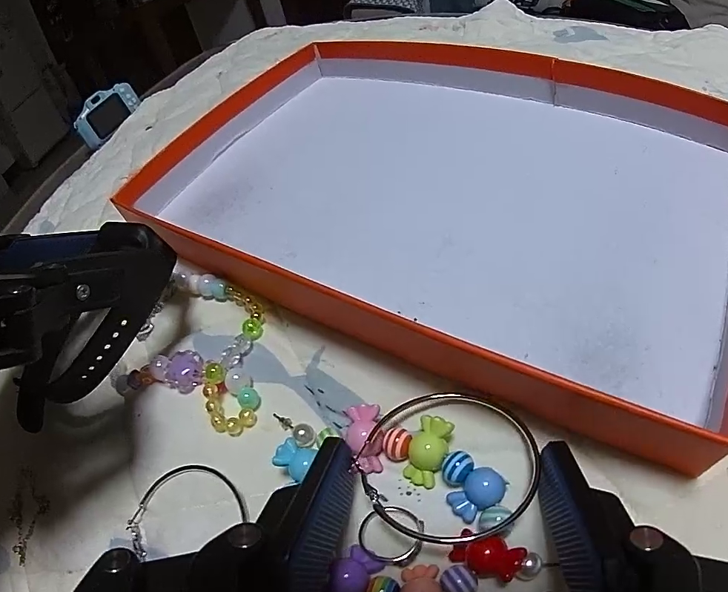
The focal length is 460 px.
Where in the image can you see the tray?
(440, 335)

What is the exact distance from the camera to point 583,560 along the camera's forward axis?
69 mm

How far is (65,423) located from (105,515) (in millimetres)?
60

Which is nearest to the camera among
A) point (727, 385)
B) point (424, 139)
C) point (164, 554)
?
point (727, 385)

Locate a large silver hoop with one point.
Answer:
[533,469]

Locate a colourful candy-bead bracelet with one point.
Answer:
(440,461)

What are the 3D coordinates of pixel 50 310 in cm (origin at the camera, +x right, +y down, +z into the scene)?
(-10.3, 0.2, 12.3)

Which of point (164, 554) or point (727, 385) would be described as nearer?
point (727, 385)

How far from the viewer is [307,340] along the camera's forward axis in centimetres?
17.0

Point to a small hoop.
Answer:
(392,535)

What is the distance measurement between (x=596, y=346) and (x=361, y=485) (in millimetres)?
87

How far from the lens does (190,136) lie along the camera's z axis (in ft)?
0.863

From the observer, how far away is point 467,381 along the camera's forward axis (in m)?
0.132

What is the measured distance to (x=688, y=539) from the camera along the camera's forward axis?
0.283 feet

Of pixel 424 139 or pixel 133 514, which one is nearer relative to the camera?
pixel 133 514

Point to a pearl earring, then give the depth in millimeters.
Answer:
(301,433), 142 millimeters

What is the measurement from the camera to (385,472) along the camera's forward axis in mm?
128

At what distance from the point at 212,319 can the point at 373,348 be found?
0.250ft

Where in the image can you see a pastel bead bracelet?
[225,365]

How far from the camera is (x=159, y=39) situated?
5.999ft

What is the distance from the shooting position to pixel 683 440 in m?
0.087

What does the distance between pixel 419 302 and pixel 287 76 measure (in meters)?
0.228

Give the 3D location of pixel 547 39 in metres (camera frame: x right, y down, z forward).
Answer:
(0.138, -0.212, 0.306)
